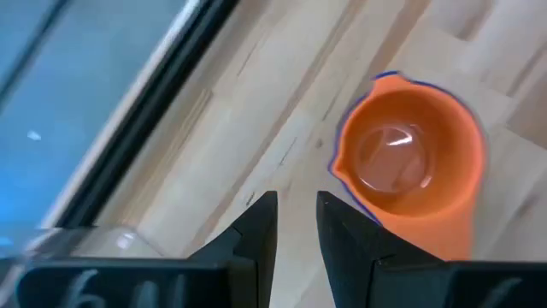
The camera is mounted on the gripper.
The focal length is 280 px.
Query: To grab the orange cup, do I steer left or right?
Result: right
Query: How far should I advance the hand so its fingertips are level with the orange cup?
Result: 8.4cm
